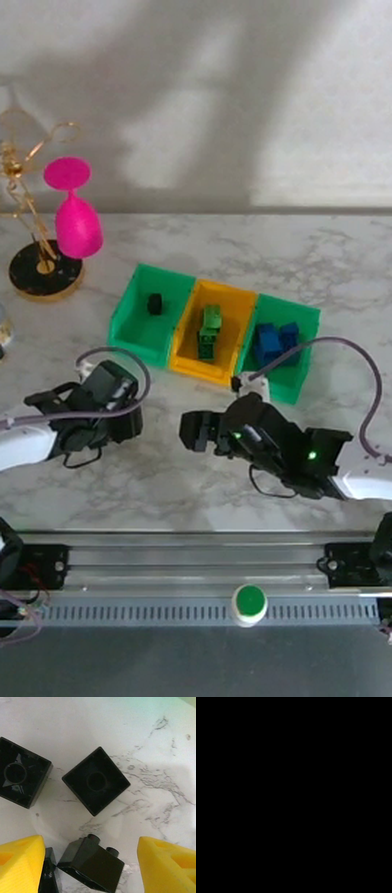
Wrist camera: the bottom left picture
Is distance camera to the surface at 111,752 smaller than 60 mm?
no
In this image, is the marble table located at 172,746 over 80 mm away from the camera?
yes
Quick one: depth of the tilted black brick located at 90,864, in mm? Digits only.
93
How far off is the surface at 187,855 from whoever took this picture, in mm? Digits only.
72
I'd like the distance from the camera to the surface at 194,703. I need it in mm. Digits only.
137
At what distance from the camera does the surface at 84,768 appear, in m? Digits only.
0.099
